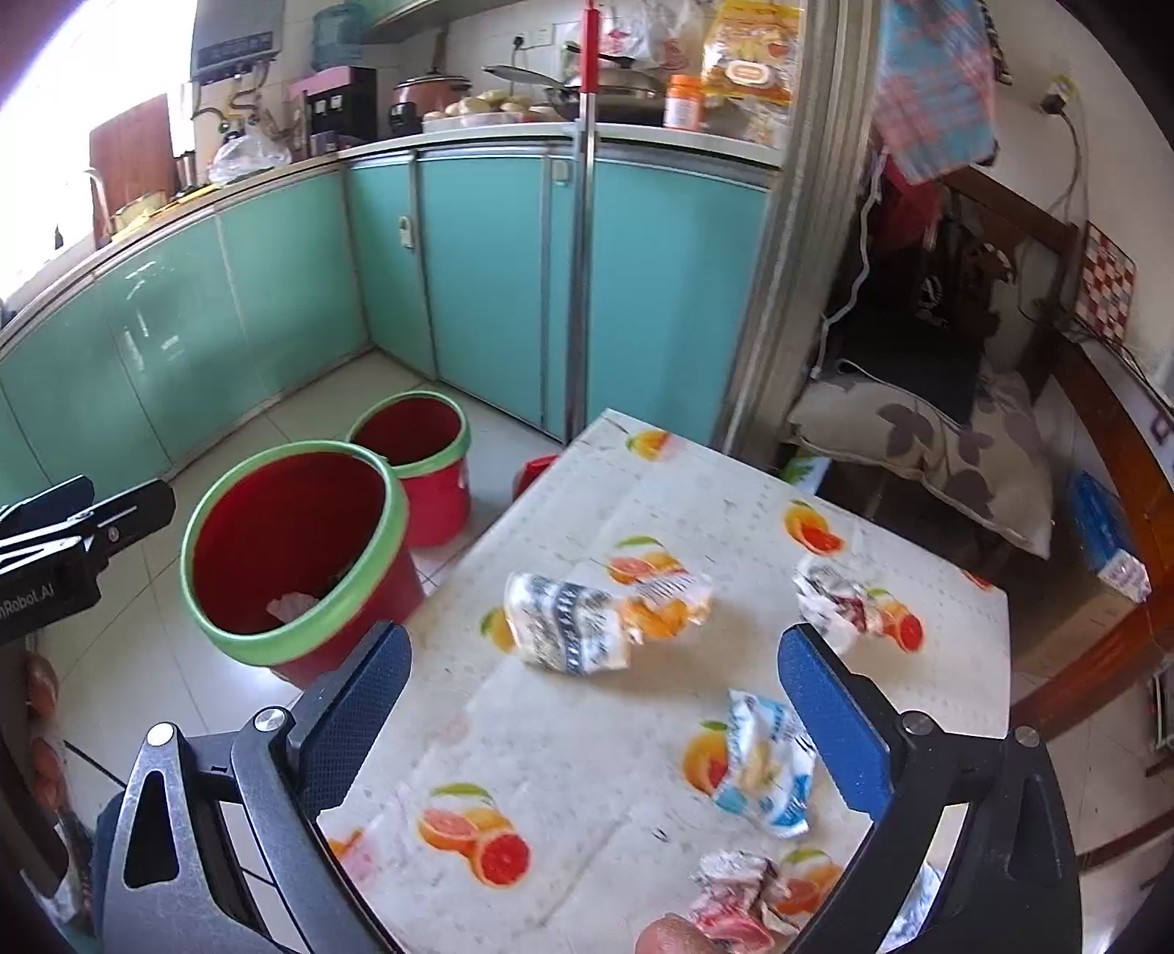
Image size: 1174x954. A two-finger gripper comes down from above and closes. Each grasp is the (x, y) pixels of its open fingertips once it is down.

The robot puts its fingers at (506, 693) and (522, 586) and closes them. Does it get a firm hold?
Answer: No

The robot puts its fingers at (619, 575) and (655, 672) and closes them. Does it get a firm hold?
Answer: Yes

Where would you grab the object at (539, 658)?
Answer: [[611, 589], [616, 682]]

